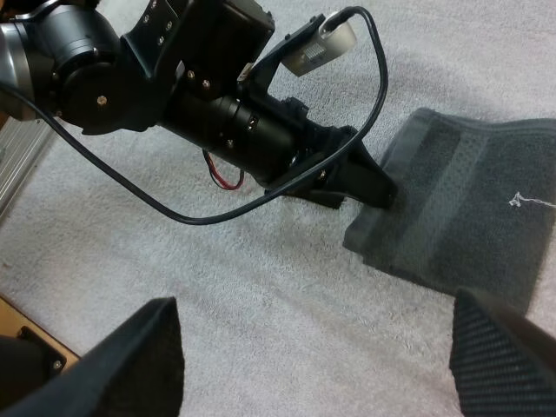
### The spot at pixel (373, 301) and the spot at pixel (168, 20): which of them is farther from the lens?
the spot at pixel (373, 301)

### Depth estimate for the spot at pixel (475, 374), please. (in centimeters)
10.6 cm

### Could you figure out which of the spot at pixel (230, 24) and the spot at pixel (291, 384) is farther away?
the spot at pixel (291, 384)

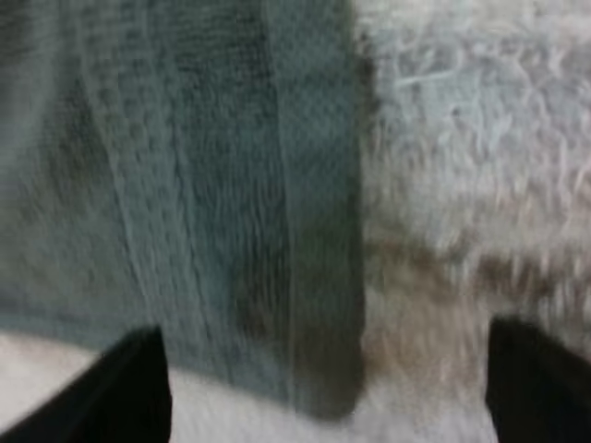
### The spot at pixel (390, 293) and the spot at pixel (270, 423): which of them is farther from the lens?
the spot at pixel (270, 423)

### Depth estimate for the spot at pixel (39, 387), please. (in centimeters)
25.3 cm

### Could you figure out which of the spot at pixel (166, 322) and the spot at pixel (410, 297) is farther away?
the spot at pixel (166, 322)

